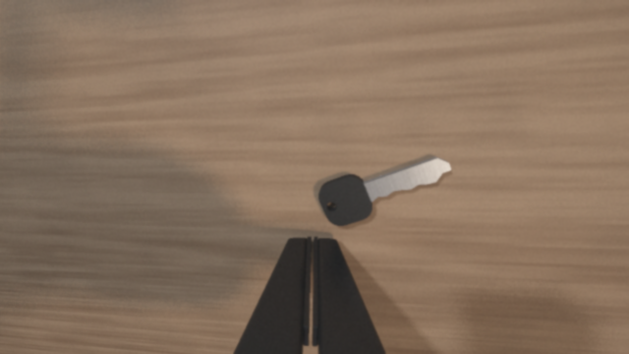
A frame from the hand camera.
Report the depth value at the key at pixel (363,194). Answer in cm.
roughly 10.9 cm
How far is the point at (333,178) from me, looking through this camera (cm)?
roughly 11.2 cm
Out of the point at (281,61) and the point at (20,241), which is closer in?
the point at (281,61)
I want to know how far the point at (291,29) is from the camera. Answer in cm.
roughly 9.7 cm
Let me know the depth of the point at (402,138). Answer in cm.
roughly 10.3 cm
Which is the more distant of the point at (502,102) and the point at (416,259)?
the point at (416,259)
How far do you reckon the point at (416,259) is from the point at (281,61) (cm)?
roughly 9.3 cm
